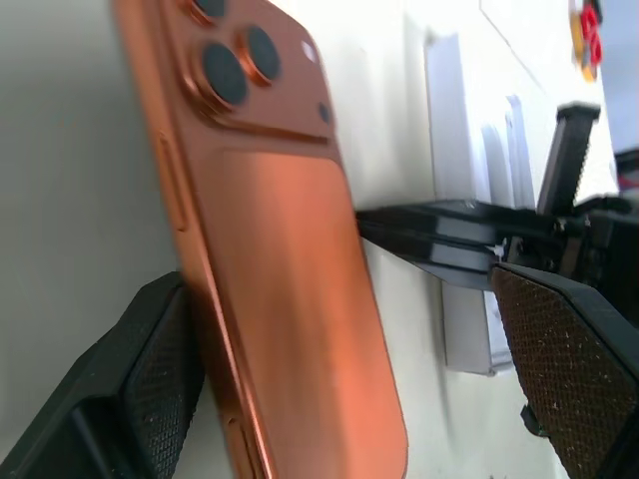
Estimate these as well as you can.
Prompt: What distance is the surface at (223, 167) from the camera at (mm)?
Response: Around 83 millimetres

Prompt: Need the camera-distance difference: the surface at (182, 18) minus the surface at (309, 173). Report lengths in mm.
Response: Around -33 millimetres

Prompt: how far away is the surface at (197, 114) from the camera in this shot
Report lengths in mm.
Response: Around 79 millimetres

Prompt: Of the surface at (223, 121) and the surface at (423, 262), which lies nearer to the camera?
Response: The surface at (223, 121)

